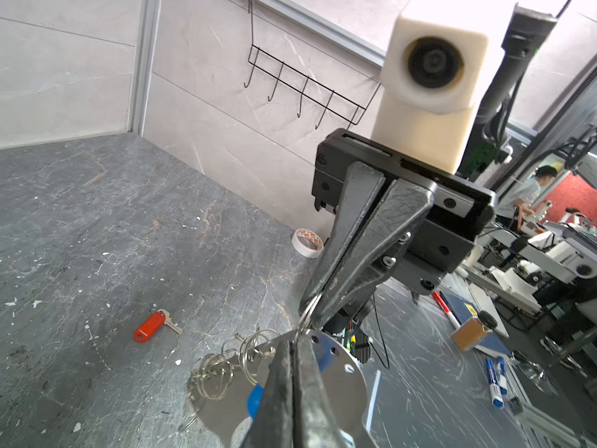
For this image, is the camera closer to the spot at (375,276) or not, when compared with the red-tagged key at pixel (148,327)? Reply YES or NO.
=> YES
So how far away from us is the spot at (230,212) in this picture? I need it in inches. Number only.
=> 27.1
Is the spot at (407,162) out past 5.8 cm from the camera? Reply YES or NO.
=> YES
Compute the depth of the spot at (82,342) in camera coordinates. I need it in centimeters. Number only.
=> 33.0
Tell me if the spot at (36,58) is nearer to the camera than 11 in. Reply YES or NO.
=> NO
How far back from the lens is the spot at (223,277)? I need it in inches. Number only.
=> 20.1
